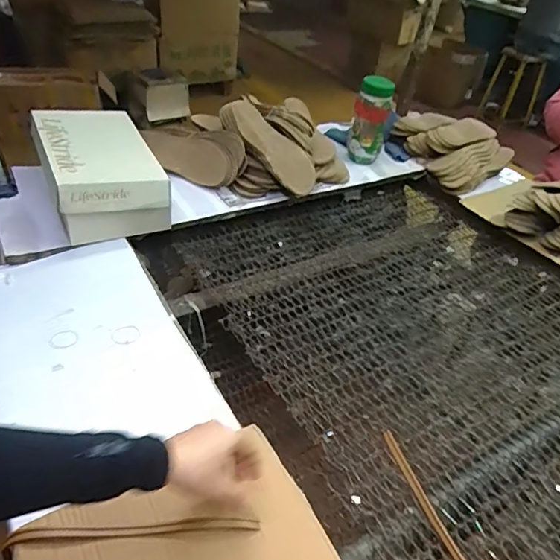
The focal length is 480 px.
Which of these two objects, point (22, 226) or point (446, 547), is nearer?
point (446, 547)

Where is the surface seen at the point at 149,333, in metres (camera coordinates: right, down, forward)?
(-0.198, 0.081, 0.734)

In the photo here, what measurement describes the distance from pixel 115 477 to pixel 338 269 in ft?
2.167

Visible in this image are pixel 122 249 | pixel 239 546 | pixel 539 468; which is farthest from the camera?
pixel 122 249

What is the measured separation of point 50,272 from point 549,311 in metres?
0.909

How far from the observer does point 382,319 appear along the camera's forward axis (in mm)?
867

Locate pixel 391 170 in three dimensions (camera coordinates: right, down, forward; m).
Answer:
(0.283, -0.280, 1.224)

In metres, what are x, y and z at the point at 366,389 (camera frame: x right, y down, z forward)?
(0.132, 0.168, 0.740)

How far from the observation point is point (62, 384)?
66.9cm

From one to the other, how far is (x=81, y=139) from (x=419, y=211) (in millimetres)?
775

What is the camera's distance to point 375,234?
1101mm

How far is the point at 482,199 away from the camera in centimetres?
117.9

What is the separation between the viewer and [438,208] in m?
1.204

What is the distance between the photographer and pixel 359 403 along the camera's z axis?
71.8 cm

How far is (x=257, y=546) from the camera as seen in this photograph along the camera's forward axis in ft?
1.669

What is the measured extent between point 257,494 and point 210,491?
0.093 m

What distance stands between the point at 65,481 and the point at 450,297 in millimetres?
761

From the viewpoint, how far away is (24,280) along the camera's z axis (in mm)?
806

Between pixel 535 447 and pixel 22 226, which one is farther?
pixel 22 226

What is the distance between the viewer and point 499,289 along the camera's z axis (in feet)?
3.157

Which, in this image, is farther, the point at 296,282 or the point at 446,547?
the point at 296,282

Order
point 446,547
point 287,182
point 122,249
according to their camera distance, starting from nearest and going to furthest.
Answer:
point 446,547 < point 122,249 < point 287,182

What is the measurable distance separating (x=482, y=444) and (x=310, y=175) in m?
0.629
